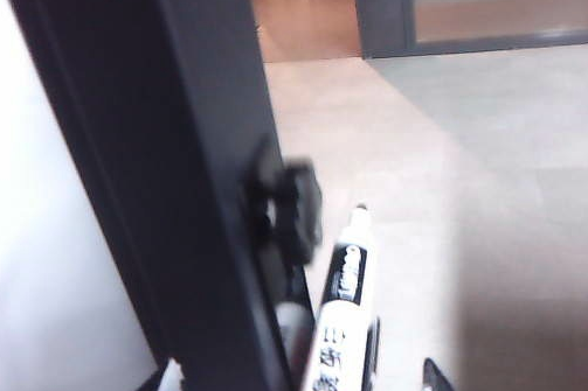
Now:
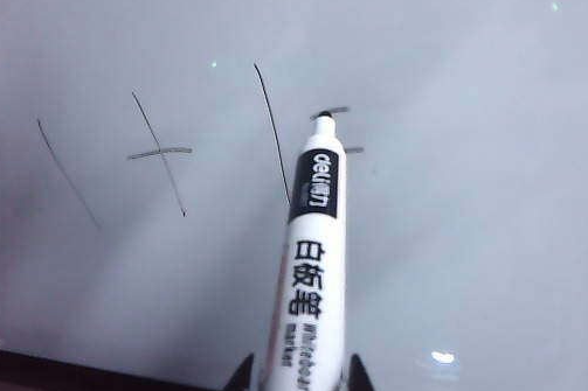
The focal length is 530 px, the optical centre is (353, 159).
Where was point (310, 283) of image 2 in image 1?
moved
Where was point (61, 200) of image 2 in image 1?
out of view
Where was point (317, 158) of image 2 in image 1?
moved
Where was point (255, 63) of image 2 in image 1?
out of view
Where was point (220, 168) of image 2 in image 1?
out of view
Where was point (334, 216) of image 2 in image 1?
moved
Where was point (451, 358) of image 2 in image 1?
out of view
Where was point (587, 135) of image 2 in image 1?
out of view
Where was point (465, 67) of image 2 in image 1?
out of view
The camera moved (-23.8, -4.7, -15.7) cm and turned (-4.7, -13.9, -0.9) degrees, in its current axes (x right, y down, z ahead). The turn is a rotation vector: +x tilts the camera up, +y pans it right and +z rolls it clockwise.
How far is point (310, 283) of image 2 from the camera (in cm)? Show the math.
Same point in image 1: it moved, so can't triangulate
Estimated depth ≈ 11.2 cm
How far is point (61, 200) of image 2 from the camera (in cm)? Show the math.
Same point in image 1: out of view, so can't triangulate
Estimated depth ≈ 45.3 cm
